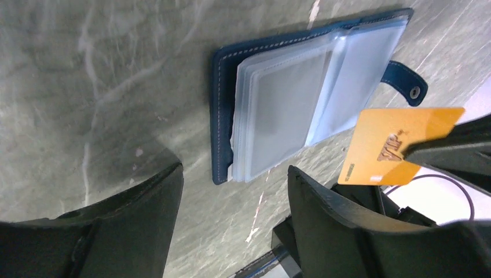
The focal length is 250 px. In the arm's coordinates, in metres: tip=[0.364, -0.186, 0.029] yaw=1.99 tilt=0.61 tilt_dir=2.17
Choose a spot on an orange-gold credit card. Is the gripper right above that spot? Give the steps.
Orange-gold credit card: at (389, 128)
Spot straight below the gripper: (221, 154)
Gap right in the image ≈ 0.089 m
Gap up in the image ≈ 0.017 m
Image right, in the arm's axes = (cos(yaw), sin(yaw)) = (cos(1.99), sin(1.99)) = (-0.407, 0.913)
Image up, in the arm's axes = (-sin(yaw), cos(yaw)) = (-0.913, -0.407)
Move = gap right × image right + gap up × image up = 0.089 × (-0.407, 0.913) + 0.017 × (-0.913, -0.407) = (-0.052, 0.074) m
Goal = tip + move = (0.364, -0.186) + (-0.052, 0.074) = (0.312, -0.112) m
Length of the move = √((-0.052)² + 0.074²) = 0.090 m
Lined up (within 0.02 m)? 0.090 ≥ 0.02, so no
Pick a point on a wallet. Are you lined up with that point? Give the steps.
Wallet: at (295, 80)
Spot straight below the gripper: (221, 154)
Gap right in the image ≈ 0.045 m
Gap up in the image ≈ 0.044 m
Image right, in the arm's axes = (cos(yaw), sin(yaw)) = (cos(1.99), sin(1.99)) = (-0.407, 0.913)
Image up, in the arm's axes = (-sin(yaw), cos(yaw)) = (-0.913, -0.407)
Move = gap right × image right + gap up × image up = 0.045 × (-0.407, 0.913) + 0.044 × (-0.913, -0.407) = (-0.058, 0.023) m
Goal = tip + move = (0.364, -0.186) + (-0.058, 0.023) = (0.306, -0.163) m
Length of the move = √((-0.058)² + 0.023²) = 0.062 m
Lined up (within 0.02 m)? 0.062 ≥ 0.02, so no
